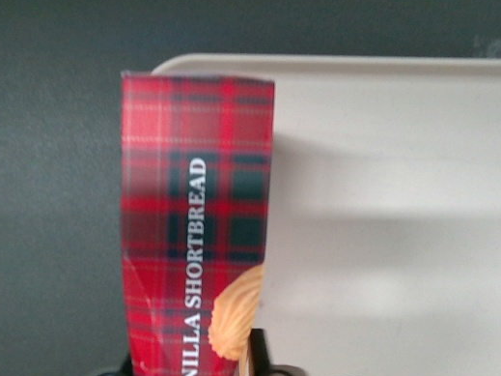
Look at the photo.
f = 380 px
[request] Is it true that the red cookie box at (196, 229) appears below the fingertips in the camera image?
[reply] no
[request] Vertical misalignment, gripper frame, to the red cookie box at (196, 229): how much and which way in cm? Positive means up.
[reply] +6.0
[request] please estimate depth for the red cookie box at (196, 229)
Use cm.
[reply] 10.3
